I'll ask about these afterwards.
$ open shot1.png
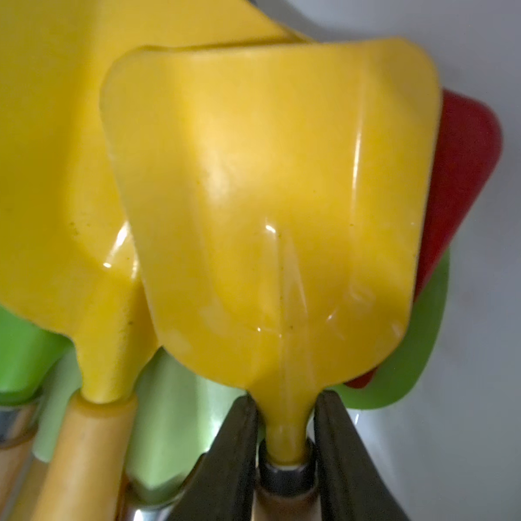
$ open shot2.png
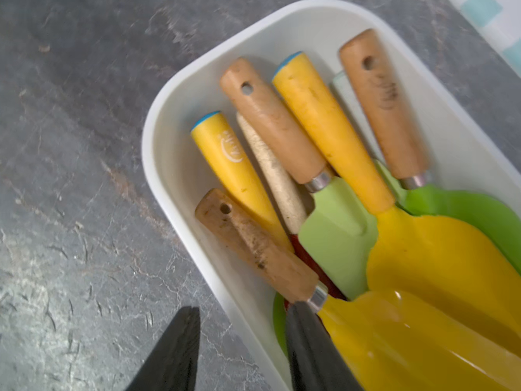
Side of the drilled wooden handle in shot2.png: right.
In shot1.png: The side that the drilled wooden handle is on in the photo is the left.
